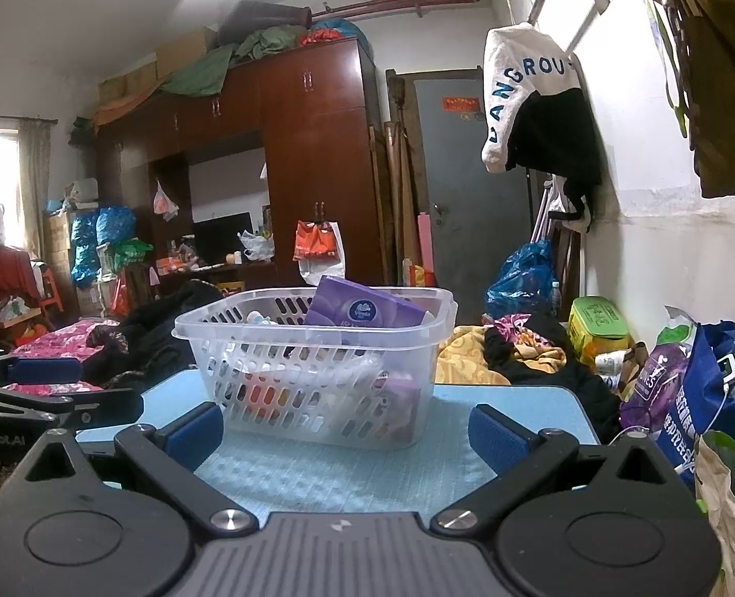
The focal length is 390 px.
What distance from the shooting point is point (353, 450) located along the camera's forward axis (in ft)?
1.182

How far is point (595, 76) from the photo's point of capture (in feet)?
3.479

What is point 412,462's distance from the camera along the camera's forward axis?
1.103ft

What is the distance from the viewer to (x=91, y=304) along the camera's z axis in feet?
9.076

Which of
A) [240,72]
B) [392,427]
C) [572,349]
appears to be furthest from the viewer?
[240,72]

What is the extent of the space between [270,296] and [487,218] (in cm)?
246.9

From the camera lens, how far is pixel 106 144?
115.64 inches

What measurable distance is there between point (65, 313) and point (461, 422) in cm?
367.7

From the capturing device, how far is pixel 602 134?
1.130m

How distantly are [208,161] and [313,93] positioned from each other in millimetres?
1356

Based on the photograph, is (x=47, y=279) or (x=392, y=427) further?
(x=47, y=279)

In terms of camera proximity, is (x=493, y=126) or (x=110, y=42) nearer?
(x=493, y=126)

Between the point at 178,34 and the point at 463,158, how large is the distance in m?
2.992

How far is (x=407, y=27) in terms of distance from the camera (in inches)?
106.62

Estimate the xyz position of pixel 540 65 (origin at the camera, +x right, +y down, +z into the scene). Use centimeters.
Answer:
(68.2, -90.8, 119.9)

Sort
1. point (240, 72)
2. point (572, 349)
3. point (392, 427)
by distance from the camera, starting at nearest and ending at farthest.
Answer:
point (392, 427)
point (572, 349)
point (240, 72)

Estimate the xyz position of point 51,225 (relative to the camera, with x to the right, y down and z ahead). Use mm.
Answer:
(-2981, -742, 2730)

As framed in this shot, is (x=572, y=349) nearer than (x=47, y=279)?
Yes

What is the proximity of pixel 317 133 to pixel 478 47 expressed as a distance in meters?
1.582

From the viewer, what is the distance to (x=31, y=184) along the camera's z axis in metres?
2.532

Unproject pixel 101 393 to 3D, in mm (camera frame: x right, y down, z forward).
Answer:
(-130, 46, 154)

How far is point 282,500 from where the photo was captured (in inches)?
11.23

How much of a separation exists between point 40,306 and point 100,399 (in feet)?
11.044
